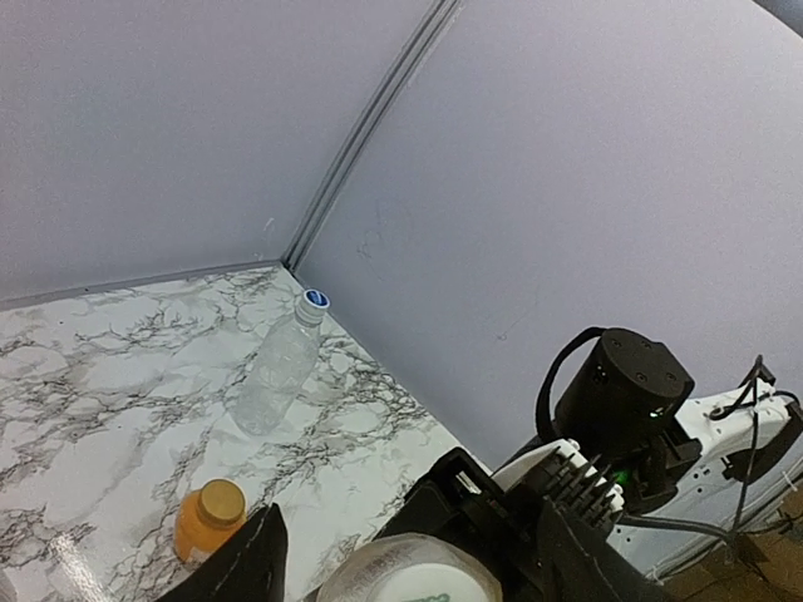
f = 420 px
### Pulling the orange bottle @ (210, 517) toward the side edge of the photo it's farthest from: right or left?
right

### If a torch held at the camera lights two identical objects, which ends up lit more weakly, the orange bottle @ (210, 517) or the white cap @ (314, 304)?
the white cap

